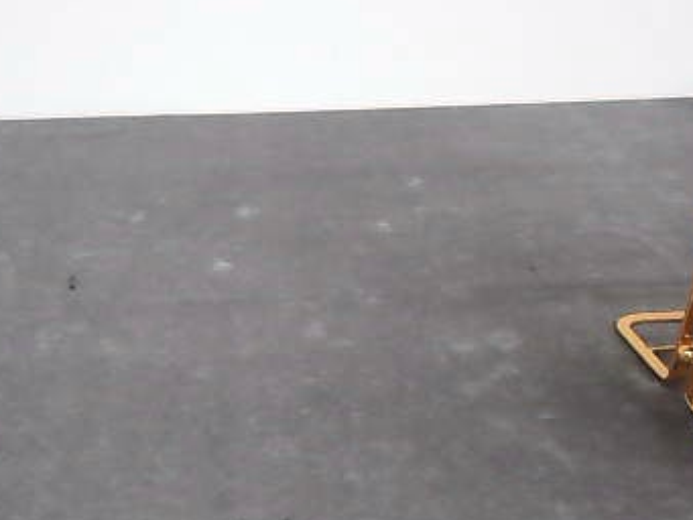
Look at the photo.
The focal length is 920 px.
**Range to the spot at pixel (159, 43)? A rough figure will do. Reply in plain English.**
In camera coordinates, the spot at pixel (159, 43) has a depth of 69 cm.

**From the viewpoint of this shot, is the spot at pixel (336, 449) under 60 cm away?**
yes

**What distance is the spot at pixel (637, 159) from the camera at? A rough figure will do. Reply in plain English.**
Looking through the camera, the spot at pixel (637, 159) is about 64 cm away.

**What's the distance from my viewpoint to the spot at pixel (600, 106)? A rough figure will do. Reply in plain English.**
The camera sees the spot at pixel (600, 106) at a depth of 74 cm.

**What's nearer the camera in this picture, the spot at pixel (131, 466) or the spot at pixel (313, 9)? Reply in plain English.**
From the camera's viewpoint, the closer of the spot at pixel (131, 466) and the spot at pixel (313, 9) is the spot at pixel (131, 466).

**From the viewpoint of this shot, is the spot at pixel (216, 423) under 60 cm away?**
yes

